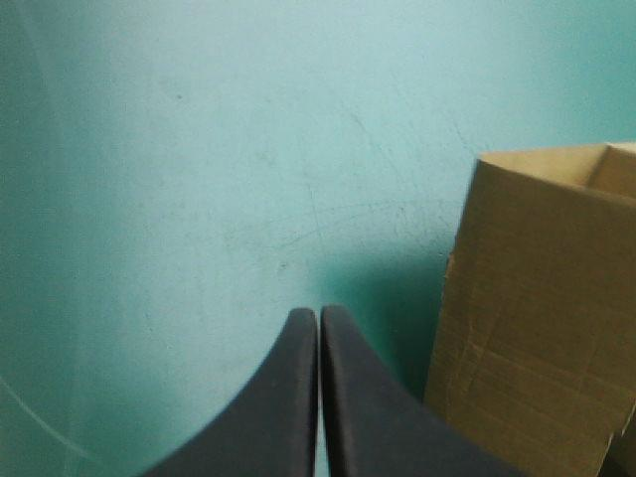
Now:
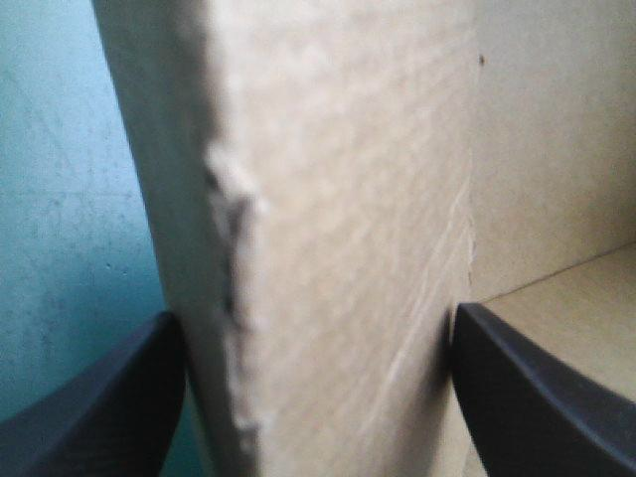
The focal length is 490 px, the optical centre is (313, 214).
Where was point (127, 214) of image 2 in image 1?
[448, 216]
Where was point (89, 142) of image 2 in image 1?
[416, 165]
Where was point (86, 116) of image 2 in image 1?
[410, 146]
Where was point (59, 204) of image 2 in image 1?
[409, 210]
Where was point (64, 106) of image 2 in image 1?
[396, 140]
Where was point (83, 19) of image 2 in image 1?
[394, 74]
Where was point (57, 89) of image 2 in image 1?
[390, 128]
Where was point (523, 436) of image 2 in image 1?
on the gripper
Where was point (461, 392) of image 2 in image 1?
on the gripper
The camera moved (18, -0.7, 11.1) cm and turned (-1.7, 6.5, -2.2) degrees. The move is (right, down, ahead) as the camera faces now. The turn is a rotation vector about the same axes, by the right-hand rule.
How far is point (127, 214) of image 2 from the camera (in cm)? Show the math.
In image 1: (448, 216)
Lens distortion: small
Corrected for the turn = (448, 216) rotated by (1.7, -6.5, 2.2) degrees = (390, 206)
Parallax in x = 390 - 127 = 263 px
Pixels from centre = 390 - 313 = 77 px
Depth = (focal length * move right - pixels from centre * move ahead) / parallax = (490 * 18 - 77 * 11.1) / 263 = (8820 - 854.7) / 263 = 7965.3 / 263 = 30.3 cm
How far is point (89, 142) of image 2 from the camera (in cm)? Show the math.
In image 1: (416, 165)
Lens distortion: small
Corrected for the turn = (416, 165) rotated by (1.7, -6.5, 2.2) degrees = (361, 154)
Parallax in x = 361 - 89 = 272 px
Pixels from centre = 361 - 313 = 48 px
Depth = (focal length * move right - pixels from centre * move ahead) / parallax = (490 * 18 - 48 * 11.1) / 272 = (8820 - 532.8) / 272 = 8287.2 / 272 = 30.5 cm
